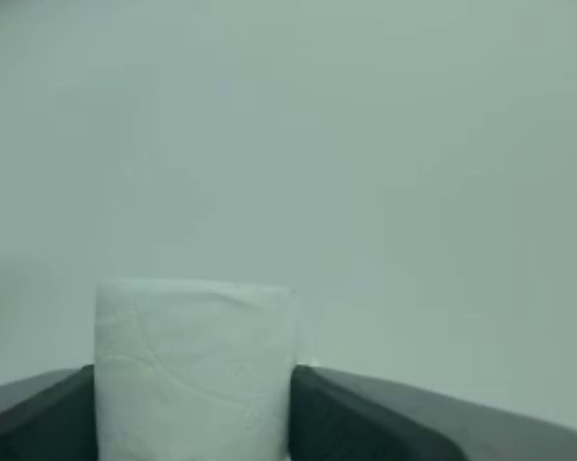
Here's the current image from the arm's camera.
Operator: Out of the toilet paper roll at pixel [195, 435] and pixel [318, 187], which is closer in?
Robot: The toilet paper roll at pixel [195, 435].
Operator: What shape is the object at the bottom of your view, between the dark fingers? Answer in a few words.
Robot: A cylinder
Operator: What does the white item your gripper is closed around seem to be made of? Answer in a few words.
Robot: Soft tissue paper
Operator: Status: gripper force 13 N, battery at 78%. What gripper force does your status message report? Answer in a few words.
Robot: 13 N
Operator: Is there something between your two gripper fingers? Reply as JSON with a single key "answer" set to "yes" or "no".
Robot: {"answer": "yes"}
